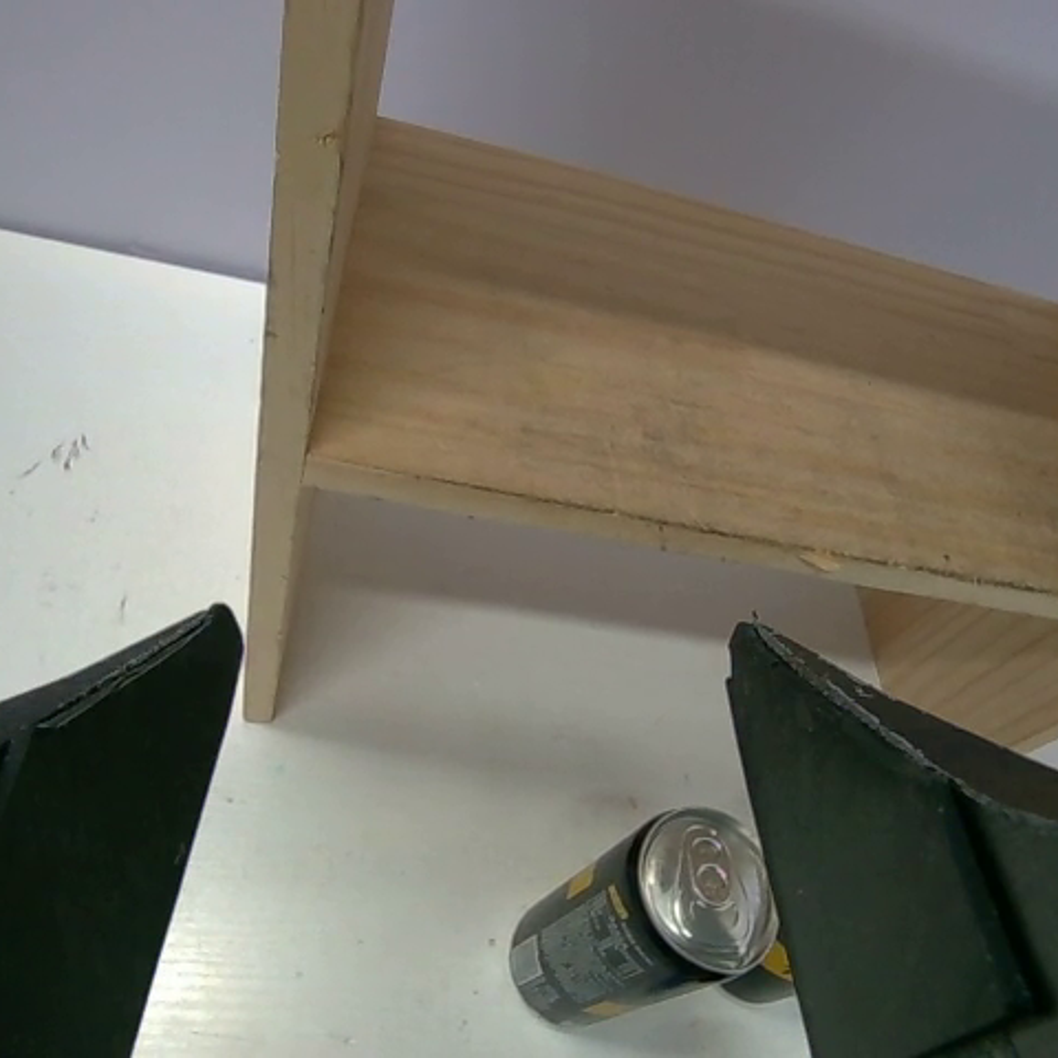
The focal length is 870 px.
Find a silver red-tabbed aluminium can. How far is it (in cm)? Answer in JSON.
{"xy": [673, 915], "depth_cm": 28.5}
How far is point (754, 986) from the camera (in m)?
0.396
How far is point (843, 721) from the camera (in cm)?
9.8
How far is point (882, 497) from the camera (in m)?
0.326
